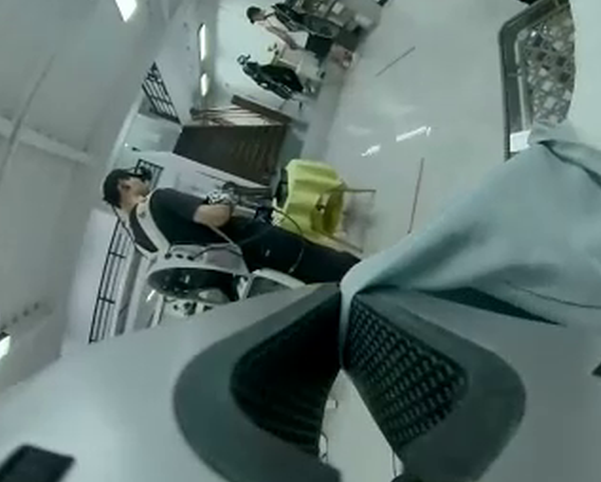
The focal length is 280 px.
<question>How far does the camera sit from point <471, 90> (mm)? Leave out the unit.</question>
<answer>1366</answer>
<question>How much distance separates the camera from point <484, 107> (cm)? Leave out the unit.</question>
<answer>125.9</answer>
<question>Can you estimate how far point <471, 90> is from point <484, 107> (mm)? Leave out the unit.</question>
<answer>205</answer>
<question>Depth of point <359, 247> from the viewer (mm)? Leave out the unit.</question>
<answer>2357</answer>
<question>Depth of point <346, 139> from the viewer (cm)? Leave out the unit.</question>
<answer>316.3</answer>
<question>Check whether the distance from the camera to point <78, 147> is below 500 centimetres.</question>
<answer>Yes.</answer>
